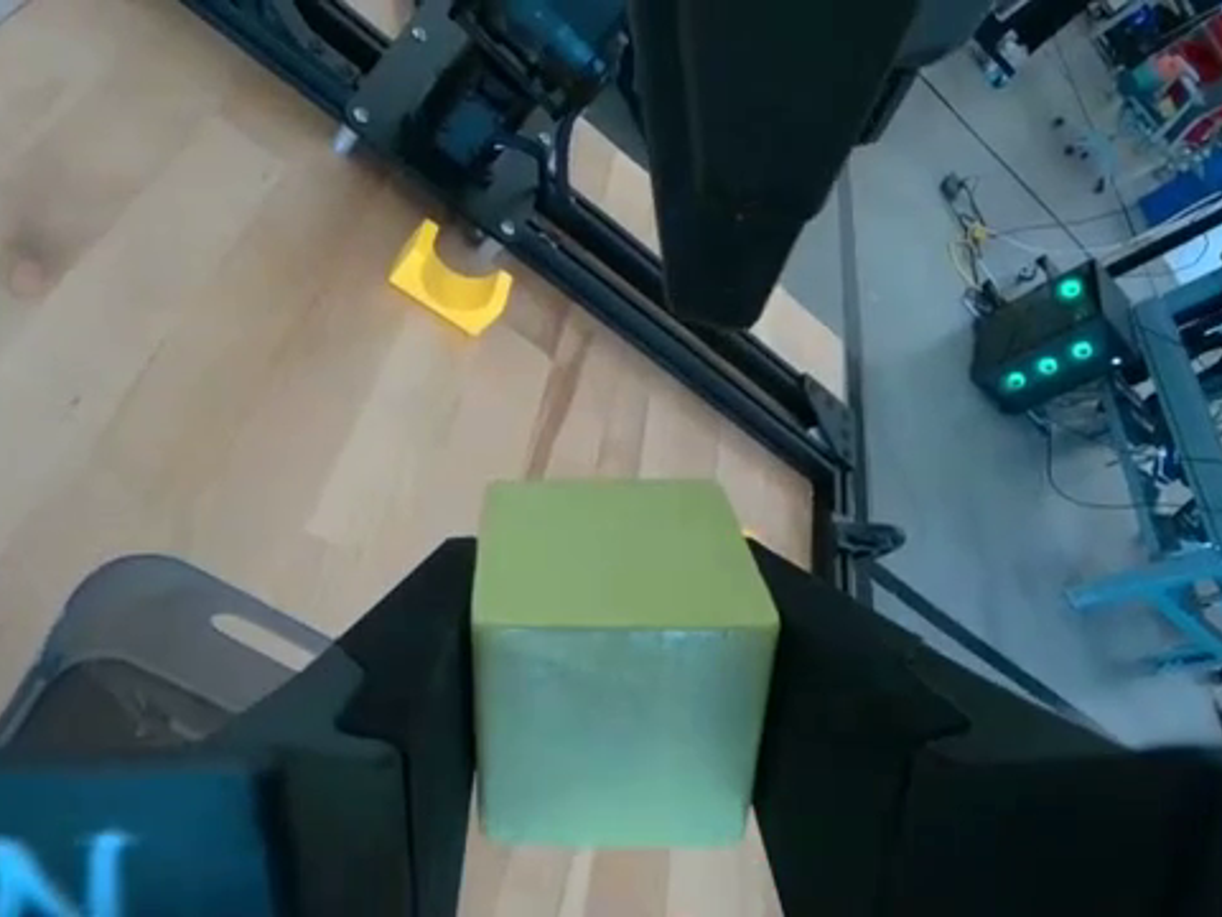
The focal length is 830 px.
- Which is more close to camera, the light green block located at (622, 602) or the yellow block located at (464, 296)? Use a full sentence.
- Looking at the light green block located at (622, 602) and the yellow block located at (464, 296), the camera sits closer to the light green block.
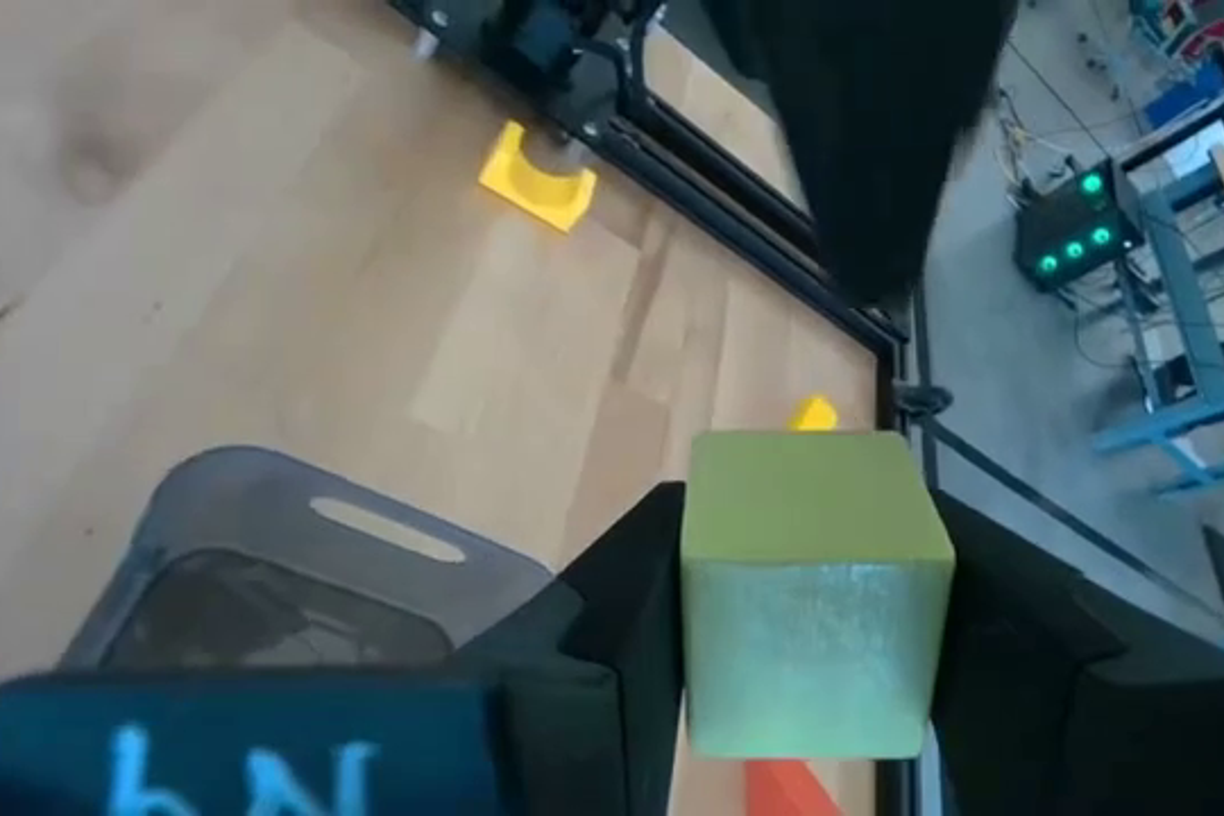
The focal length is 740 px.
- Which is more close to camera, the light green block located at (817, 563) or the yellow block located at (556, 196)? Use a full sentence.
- Looking at the light green block located at (817, 563) and the yellow block located at (556, 196), the camera sits closer to the light green block.
